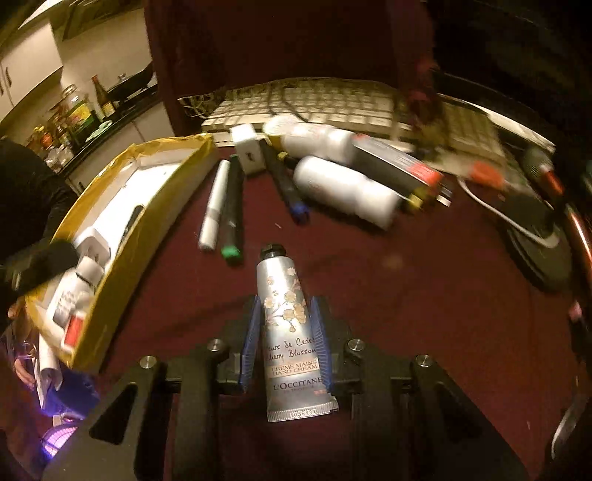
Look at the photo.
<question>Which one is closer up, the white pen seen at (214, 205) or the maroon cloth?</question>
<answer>the maroon cloth</answer>
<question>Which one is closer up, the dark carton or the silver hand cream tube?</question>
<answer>the silver hand cream tube</answer>
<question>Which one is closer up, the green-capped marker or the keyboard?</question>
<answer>the green-capped marker</answer>
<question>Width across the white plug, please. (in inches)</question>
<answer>1.0 inches</answer>
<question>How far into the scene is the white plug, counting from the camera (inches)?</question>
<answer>8.3 inches</answer>
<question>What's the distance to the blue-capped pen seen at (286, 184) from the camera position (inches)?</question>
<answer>7.5 inches</answer>
